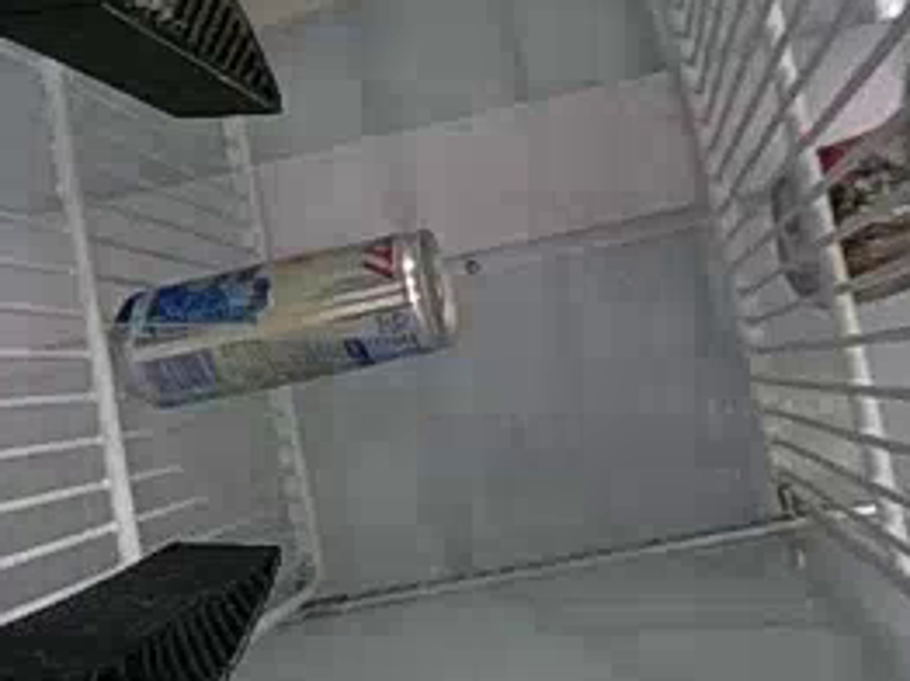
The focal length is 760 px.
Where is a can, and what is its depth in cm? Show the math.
Location: (310, 317)
Edges: (269, 266), (296, 381)
Span in pixels = sqrt((296 - 269)^2 + (381 - 266)^2) = 118 px
Physical span ≈ 4.8 cm
Depth = focal length * physical span / span in pixels = 760 * 4.8 / 118 = 30.9 cm
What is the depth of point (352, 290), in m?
0.30
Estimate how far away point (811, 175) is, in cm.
26.4
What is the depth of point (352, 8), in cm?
48.9
